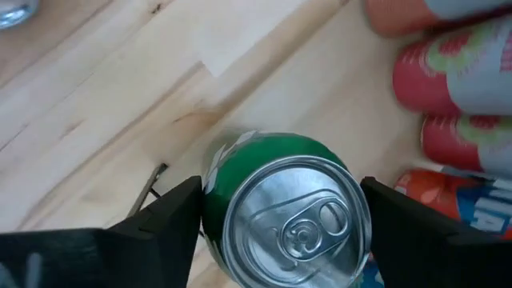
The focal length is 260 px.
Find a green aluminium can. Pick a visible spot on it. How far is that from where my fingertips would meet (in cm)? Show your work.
Where the fingertips would meet: at (282, 189), depth ≈ 10.9 cm
Green aluminium can: at (286, 223), depth ≈ 8.5 cm
Ahead = object depth - fingertip depth = 8.5 - 10.9 = -2.4 cm
Right of the fingertips ≈ -0.1 cm
Down from the fingertips ≈ 0.7 cm
Total distance = √(ahead² + right² + down²) = √((-2.4)² + (-0.1)² + 0.7²) = 2.5 cm
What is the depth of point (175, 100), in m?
0.231
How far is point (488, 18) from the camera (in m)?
0.168
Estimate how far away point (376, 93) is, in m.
0.241
